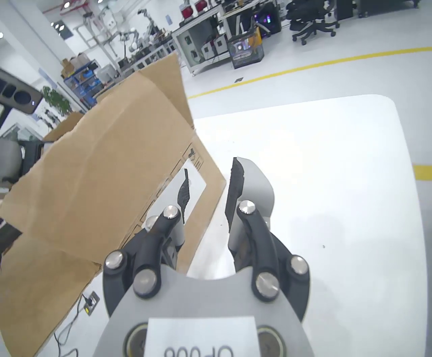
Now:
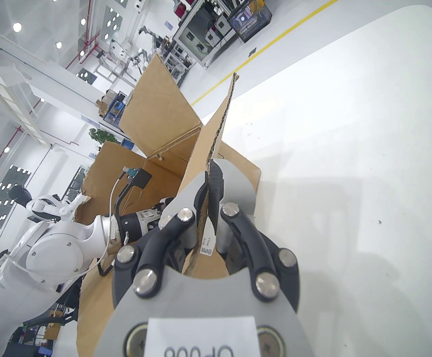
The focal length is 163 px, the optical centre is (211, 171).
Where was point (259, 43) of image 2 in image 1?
[247, 74]
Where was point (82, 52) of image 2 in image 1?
[67, 4]
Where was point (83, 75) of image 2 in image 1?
[58, 26]
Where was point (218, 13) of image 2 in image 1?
[220, 32]
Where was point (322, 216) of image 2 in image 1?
[278, 235]
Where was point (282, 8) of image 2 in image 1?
[275, 54]
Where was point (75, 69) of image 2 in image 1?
[52, 17]
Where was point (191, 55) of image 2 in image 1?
[182, 58]
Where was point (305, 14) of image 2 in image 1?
[291, 67]
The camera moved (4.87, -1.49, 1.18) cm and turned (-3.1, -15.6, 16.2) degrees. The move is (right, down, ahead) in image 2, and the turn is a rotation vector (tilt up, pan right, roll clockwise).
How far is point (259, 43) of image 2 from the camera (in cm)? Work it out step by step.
Match in image 1: (247, 74)
Lens distortion: too large to triangulate
Depth by eye ≈ 209.2 cm
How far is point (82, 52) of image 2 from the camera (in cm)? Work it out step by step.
Match in image 1: (67, 4)
Lens distortion: too large to triangulate
Depth by eye ≈ 586.7 cm
